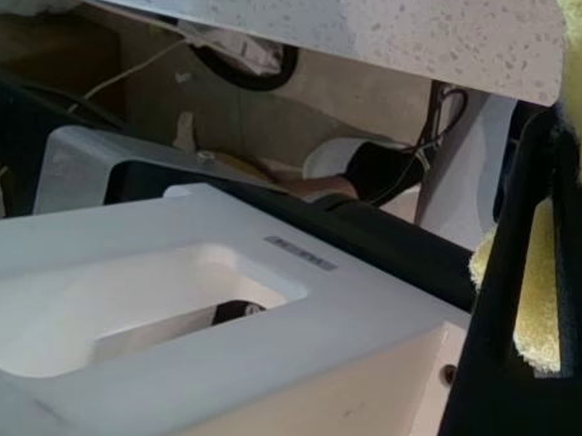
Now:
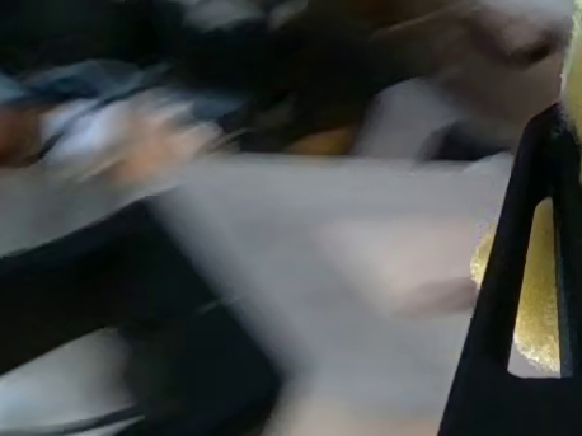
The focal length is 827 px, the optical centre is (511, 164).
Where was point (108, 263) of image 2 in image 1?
out of view
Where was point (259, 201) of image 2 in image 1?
out of view
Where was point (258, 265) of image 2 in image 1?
out of view
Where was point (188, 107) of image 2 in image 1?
out of view
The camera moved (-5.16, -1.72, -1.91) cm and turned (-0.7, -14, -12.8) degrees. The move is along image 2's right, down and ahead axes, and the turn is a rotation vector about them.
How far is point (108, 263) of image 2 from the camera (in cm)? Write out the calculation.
Match in image 1: out of view, so can't triangulate
Depth ≈ 26.4 cm
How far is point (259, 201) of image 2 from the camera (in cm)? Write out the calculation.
Match in image 1: out of view, so can't triangulate
Depth ≈ 29.6 cm
